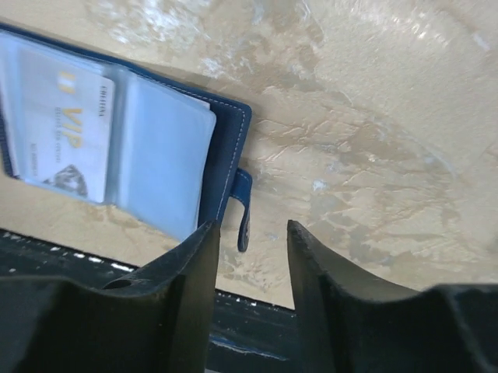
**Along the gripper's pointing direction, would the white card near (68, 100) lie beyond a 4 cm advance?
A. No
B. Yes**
B

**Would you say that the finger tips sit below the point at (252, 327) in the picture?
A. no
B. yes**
A

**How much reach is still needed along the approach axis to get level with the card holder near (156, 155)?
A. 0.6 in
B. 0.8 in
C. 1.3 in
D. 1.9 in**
D

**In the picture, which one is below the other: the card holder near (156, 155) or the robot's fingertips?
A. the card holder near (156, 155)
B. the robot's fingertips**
B

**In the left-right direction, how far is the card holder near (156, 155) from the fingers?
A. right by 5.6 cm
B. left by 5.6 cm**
B

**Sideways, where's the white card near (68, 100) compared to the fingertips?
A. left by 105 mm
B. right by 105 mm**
A

